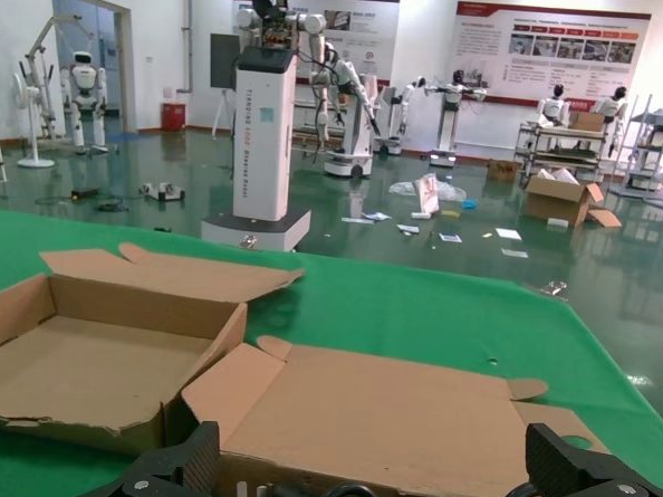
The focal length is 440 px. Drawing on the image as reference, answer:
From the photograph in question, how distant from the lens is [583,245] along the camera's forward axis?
12.870 feet

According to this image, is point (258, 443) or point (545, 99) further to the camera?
point (545, 99)

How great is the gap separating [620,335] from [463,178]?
4.21m

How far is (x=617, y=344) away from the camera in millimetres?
2287

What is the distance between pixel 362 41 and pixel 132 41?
10.845 feet

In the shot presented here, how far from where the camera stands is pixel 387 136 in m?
6.57

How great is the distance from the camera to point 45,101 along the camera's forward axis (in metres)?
5.34

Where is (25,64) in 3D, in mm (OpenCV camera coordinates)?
(-3556, -2139, 5102)

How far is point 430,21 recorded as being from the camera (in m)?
6.22

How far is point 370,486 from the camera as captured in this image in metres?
0.28

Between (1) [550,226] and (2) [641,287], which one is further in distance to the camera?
(1) [550,226]

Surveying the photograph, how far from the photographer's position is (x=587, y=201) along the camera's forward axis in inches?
179.50

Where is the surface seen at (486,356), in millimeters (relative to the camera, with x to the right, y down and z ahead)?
(189, 132, 529)

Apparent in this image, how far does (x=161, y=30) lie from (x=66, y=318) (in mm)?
7353

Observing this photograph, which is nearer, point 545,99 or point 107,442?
point 107,442

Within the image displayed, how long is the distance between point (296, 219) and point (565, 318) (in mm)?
2257

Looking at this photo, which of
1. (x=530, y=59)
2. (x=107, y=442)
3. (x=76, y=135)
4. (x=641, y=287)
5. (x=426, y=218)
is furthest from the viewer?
(x=530, y=59)

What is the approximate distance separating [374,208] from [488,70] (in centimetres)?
337.2

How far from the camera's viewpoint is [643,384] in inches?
77.43

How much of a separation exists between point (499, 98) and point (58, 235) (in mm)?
6627

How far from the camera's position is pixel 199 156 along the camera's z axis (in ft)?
19.95

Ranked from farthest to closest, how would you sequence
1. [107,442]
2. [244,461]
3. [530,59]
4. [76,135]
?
1. [530,59]
2. [76,135]
3. [107,442]
4. [244,461]

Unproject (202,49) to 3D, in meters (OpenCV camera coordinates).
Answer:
(-2.065, -3.185, 7.027)
